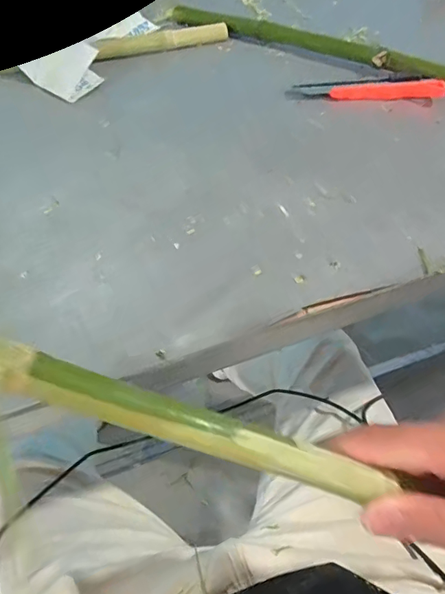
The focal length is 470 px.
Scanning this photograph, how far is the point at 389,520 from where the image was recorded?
20.3cm

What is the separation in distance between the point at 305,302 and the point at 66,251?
0.184 meters

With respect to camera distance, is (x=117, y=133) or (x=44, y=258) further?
(x=117, y=133)

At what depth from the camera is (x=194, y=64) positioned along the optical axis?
0.554m

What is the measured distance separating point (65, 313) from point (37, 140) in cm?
22.5

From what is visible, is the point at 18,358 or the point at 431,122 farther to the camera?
the point at 431,122

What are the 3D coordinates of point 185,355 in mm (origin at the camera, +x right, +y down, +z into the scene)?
(-23, 36, 289)

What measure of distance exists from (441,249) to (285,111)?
22.0 centimetres

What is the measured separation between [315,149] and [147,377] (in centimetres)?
26.4

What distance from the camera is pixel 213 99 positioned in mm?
498

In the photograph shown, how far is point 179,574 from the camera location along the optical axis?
436 mm

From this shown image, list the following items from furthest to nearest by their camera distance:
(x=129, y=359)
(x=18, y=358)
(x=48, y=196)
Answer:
(x=48, y=196)
(x=129, y=359)
(x=18, y=358)

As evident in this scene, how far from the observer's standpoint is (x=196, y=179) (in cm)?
40.1

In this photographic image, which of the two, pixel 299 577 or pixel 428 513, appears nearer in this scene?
pixel 428 513

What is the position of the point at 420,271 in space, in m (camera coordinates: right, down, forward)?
(0.135, -0.018, 0.320)

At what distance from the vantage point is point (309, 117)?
0.458 meters

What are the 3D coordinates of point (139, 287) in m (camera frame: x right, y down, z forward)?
(-0.058, -0.007, 0.330)

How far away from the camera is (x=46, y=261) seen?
1.142 ft

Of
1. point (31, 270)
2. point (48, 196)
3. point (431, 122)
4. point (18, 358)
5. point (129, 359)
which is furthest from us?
point (431, 122)

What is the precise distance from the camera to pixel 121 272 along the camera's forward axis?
33.9cm

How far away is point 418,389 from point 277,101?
3.022ft

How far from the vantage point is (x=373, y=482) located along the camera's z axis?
20.8cm

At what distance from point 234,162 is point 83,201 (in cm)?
13.4
